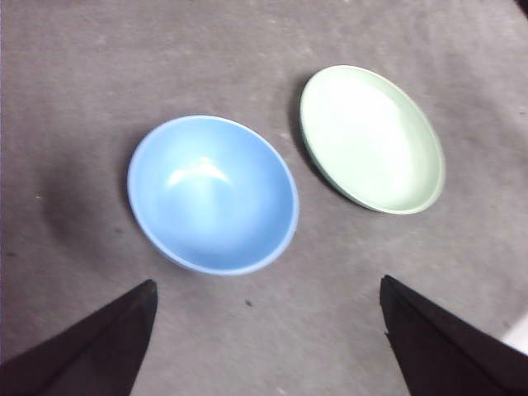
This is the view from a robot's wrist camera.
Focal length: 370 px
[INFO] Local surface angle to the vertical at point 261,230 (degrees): 44°
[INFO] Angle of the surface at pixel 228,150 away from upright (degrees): 30°
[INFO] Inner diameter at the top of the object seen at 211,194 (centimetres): 13.2 cm
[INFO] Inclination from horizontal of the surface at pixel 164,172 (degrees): 52°
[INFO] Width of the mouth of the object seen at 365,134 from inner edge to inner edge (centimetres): 18.6 cm
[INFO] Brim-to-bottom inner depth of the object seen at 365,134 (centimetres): 2.2 cm
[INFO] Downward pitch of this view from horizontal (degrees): 56°
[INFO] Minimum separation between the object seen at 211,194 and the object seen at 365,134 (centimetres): 6.5 cm
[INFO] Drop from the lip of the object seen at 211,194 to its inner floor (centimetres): 4.7 cm
